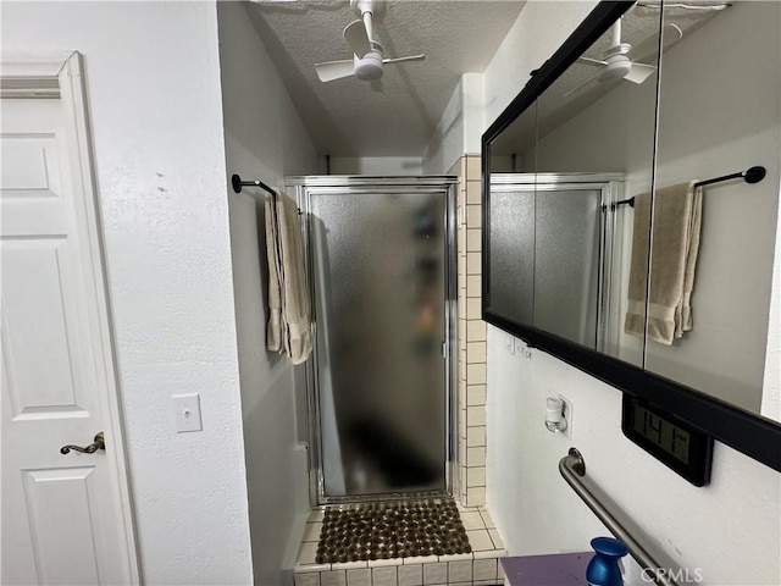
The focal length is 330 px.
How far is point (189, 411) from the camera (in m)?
1.043
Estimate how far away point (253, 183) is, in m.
1.078
